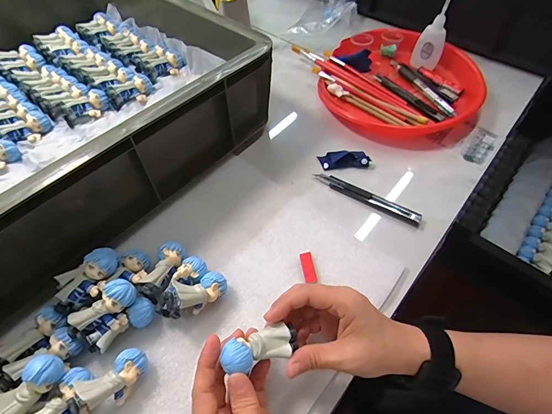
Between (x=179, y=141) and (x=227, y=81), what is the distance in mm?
89

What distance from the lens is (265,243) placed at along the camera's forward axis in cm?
38.8

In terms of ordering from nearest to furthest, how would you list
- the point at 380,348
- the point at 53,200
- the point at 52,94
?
the point at 380,348, the point at 53,200, the point at 52,94

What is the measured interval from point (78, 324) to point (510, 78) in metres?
0.70

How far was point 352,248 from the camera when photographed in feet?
1.25

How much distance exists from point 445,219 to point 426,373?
192 mm

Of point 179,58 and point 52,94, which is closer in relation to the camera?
point 52,94

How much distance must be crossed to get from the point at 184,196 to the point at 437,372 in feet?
1.08

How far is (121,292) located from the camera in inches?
12.11

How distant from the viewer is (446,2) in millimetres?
497

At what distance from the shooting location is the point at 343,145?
0.48 m

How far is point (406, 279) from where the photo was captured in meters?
0.36

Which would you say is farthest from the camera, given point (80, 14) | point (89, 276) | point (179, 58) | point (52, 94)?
point (80, 14)

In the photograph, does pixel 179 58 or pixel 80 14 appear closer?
pixel 179 58

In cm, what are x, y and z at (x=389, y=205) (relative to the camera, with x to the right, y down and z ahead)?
(13.9, -0.2, 40.8)

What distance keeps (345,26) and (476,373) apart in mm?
591

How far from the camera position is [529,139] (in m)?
0.75

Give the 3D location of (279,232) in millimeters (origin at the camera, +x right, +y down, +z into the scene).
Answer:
(5, 30, 394)

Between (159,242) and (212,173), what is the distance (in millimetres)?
115

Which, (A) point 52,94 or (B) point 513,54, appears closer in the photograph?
(A) point 52,94

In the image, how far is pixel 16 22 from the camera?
555 mm

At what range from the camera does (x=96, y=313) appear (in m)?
0.31

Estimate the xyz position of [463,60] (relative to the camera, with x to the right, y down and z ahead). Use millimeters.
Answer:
(307, -240, 546)
